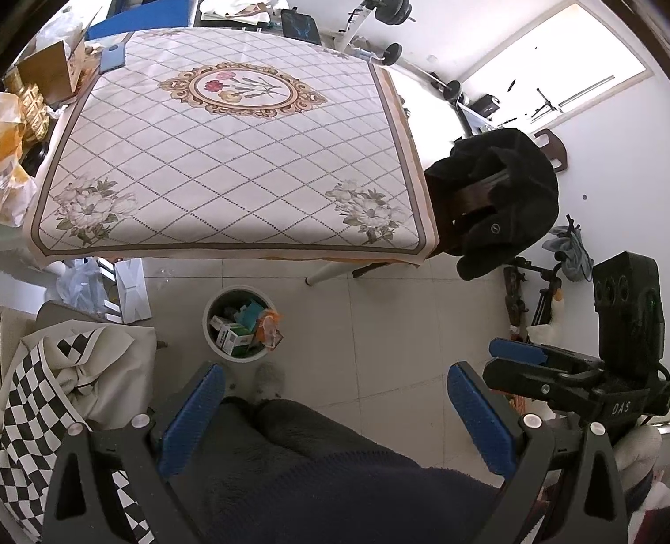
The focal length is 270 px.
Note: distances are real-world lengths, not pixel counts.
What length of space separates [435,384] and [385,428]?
0.412m

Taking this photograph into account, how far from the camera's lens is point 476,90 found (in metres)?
2.425

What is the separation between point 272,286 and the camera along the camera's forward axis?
1.149 meters

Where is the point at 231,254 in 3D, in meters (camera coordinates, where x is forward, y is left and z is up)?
(0.458, 0.184, 0.033)

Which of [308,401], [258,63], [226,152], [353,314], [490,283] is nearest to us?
[226,152]

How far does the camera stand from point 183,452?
0.205 feet

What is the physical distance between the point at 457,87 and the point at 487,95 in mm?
536

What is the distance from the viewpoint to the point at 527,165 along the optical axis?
0.803 meters

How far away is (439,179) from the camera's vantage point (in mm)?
1161

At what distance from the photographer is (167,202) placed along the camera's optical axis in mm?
373

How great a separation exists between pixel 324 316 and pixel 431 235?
0.722 meters

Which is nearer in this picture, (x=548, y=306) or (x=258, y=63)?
(x=258, y=63)

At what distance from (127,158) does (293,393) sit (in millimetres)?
1039

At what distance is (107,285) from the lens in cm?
80.0

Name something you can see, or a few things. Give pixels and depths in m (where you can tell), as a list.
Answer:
- checkered cloth [58,382]
- white round trash bin [213,334]: 0.808 m
- orange wrapper [270,327]: 0.812 m
- black coat [500,197]: 0.910 m
- floral cloth [226,162]: 0.435 m

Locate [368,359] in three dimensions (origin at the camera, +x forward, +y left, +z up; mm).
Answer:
(1257, -160, -420)

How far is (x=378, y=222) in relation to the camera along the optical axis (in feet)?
1.800

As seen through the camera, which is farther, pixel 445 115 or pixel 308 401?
pixel 445 115
